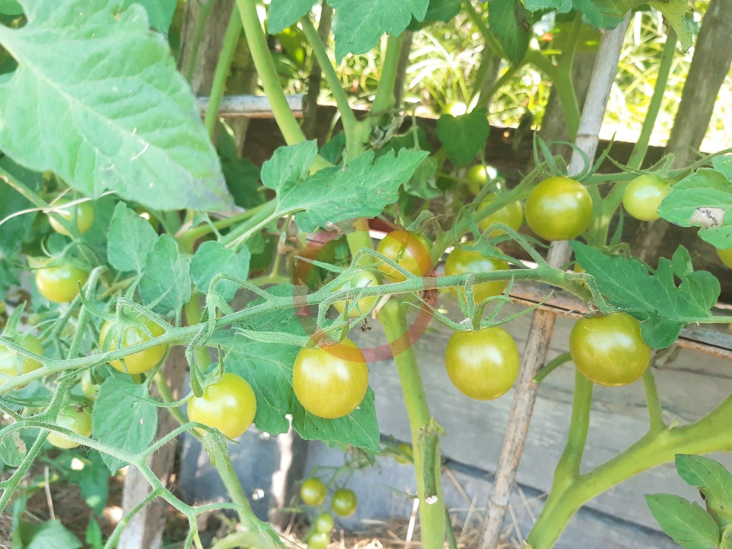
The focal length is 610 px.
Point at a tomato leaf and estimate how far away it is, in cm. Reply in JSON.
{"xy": [336, 184], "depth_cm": 20.6}
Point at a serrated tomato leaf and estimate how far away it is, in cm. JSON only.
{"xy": [653, 290], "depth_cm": 20.7}
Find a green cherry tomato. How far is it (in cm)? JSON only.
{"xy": [609, 349], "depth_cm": 19.2}
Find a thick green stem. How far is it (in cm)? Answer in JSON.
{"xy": [222, 72], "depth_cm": 30.7}
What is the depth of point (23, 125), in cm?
12.0
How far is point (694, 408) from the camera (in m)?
0.34
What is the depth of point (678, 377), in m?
0.34
